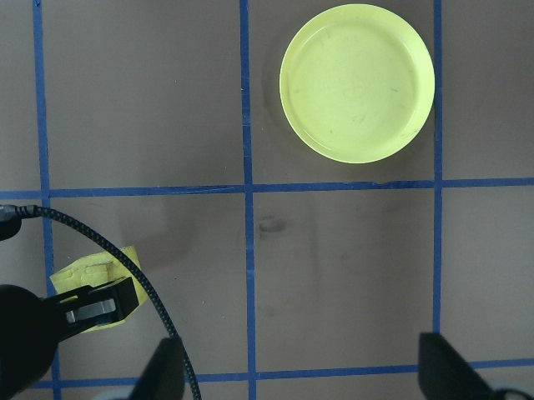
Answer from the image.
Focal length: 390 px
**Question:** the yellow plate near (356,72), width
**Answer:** Probably around 0.184 metres.

